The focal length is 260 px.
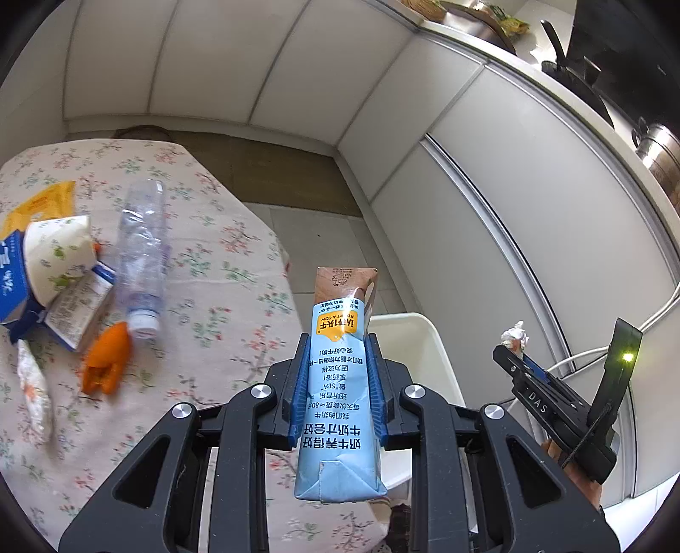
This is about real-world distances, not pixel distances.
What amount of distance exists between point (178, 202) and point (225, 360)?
226mm

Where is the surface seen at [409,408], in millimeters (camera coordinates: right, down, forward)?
(21, 40, 71)

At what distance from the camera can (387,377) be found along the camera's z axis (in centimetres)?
8.6

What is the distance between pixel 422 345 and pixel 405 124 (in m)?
0.678

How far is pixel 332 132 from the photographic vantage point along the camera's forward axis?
0.977m

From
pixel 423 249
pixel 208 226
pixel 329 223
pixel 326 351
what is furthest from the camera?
pixel 329 223

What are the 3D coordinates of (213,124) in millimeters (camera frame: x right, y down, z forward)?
(-471, -573, 776)

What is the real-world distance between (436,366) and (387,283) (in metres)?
0.459

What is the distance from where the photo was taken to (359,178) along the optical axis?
924mm

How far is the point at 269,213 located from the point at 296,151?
43.8cm

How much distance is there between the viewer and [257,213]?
723mm

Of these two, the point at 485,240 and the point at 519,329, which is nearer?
the point at 519,329

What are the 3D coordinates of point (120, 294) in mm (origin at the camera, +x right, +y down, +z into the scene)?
(-200, 15, 177)

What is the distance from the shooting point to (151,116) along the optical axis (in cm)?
62.1

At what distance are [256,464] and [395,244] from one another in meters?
0.774

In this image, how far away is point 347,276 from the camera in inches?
5.13

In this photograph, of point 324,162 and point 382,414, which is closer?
point 382,414

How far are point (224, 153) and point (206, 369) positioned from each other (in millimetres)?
825

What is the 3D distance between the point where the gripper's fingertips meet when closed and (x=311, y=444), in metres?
0.060

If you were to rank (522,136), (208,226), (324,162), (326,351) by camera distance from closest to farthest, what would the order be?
(326,351) → (208,226) → (522,136) → (324,162)

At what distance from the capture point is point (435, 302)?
66.2 cm

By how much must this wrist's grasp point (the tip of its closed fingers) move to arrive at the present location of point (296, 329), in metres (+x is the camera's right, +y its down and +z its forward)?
(-0.050, 0.024, 0.164)

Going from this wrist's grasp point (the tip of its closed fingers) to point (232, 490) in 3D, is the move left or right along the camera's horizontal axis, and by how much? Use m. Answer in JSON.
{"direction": "left", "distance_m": 0.022}

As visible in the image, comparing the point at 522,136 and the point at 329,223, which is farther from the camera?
the point at 329,223

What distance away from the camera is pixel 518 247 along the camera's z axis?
0.468 metres

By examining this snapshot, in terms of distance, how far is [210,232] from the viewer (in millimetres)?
301

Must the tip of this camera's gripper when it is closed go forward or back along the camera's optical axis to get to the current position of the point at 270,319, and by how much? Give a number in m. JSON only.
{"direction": "forward", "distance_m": 0.154}
